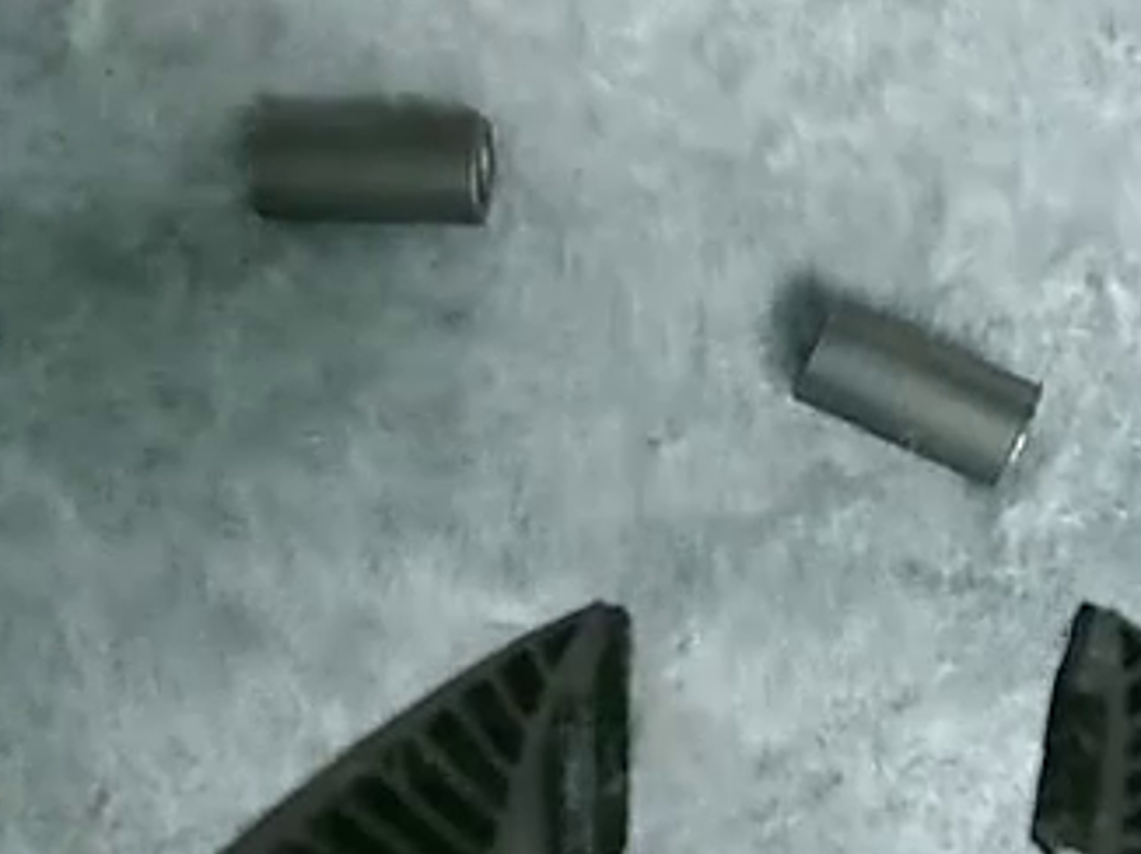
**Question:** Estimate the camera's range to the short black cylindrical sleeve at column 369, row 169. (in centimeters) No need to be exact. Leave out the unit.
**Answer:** 24

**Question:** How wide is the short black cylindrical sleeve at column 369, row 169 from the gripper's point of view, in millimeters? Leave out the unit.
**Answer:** 19

